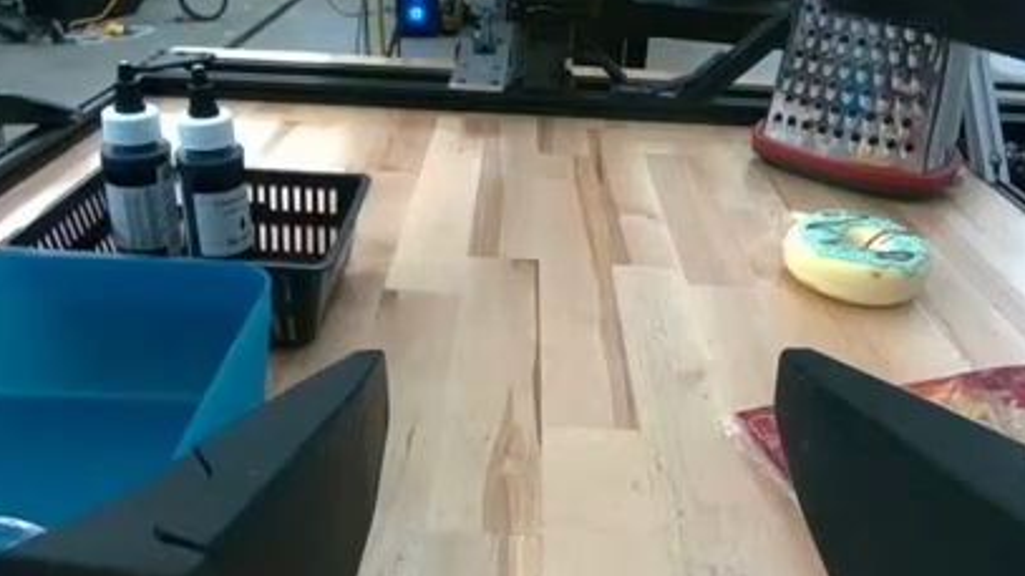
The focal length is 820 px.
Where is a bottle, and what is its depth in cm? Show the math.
Location: (212, 152)
Opposite edges: (180, 166), (242, 157)
Apparent size = √((242 - 180)² + (166 - 157)²) = 63 px
Real size ≈ 3.0 cm
Depth = focal length × real size / apparent size = 820 × 3.0 / 63 = 39.0 cm
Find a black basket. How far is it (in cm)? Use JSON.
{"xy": [308, 202], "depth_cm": 46.5}
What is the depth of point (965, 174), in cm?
66.8
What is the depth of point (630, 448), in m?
0.35
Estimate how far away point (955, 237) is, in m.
0.56
